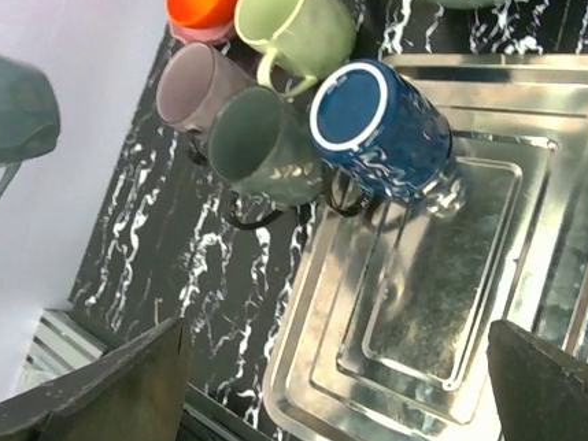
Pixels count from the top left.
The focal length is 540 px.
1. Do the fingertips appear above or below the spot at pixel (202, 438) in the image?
above
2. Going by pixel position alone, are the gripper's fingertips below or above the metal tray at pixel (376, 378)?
above
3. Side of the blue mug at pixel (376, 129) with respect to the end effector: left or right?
right
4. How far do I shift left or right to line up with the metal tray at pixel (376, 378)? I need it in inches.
right: 1.1 inches
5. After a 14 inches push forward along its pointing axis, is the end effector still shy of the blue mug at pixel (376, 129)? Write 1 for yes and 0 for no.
0
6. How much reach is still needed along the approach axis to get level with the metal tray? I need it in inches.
5.0 inches
